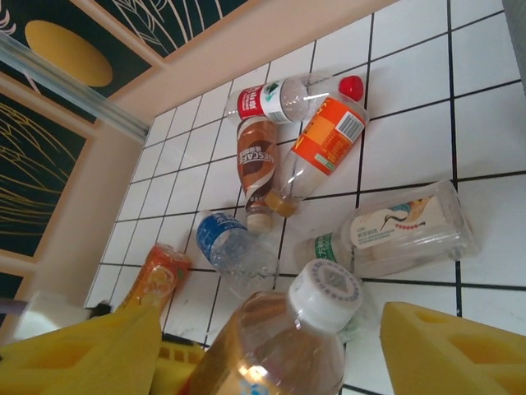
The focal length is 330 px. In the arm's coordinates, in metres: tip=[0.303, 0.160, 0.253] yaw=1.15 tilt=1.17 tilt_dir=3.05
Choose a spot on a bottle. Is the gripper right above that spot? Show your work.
Bottle: pixel (291, 99)
Going straight down, the gripper lands at: (461, 381)
Error right in the image ≈ -0.089 m
Error up in the image ≈ 0.341 m
Image right, in the arm's axes = (cos(yaw), sin(yaw)) = (cos(1.15), sin(1.15)) = (0.408, 0.913)
Image up, in the arm's axes = (-sin(yaw), cos(yaw)) = (-0.913, 0.408)
Move = error right × image right + error up × image up = -0.089 × (0.408, 0.913) + 0.341 × (-0.913, 0.408) = (-0.348, 0.058) m
New position = tip + move = (0.303, 0.160) + (-0.348, 0.058) = (-0.045, 0.218) m
Distance to move = √((-0.348)² + 0.058²) = 0.353 m
Lined up (within 0.02 m)? 0.353 ≥ 0.02, so no
